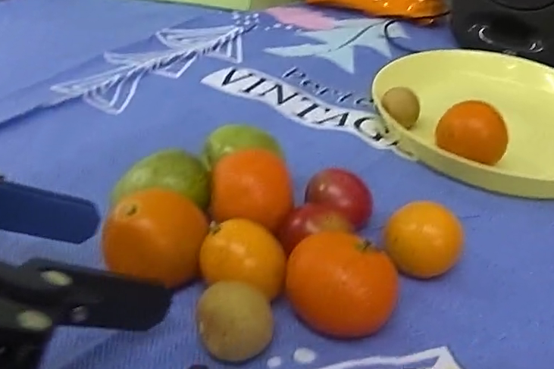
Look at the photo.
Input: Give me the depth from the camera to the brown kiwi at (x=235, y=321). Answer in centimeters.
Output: Around 18.1 cm
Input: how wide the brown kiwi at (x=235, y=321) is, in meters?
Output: Around 0.026 m
